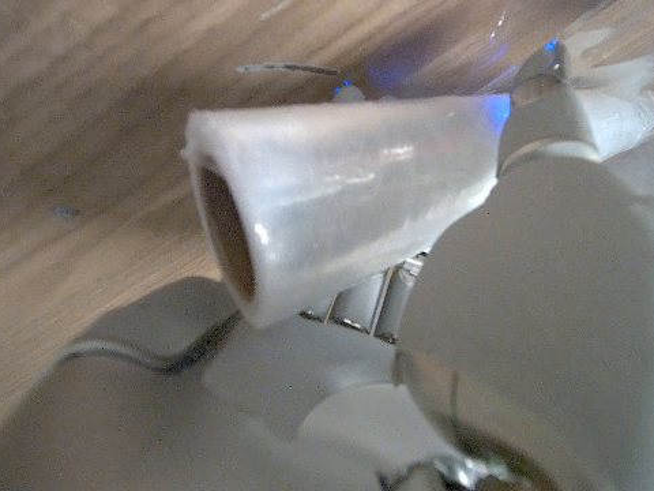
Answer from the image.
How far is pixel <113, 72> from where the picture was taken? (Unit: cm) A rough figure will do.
9 cm
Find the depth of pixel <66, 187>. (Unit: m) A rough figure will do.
0.12 m
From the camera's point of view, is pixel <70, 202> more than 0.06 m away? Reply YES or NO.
YES
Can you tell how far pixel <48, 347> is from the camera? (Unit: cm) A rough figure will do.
20 cm
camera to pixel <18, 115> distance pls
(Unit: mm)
94 mm
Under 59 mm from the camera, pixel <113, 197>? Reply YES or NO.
NO
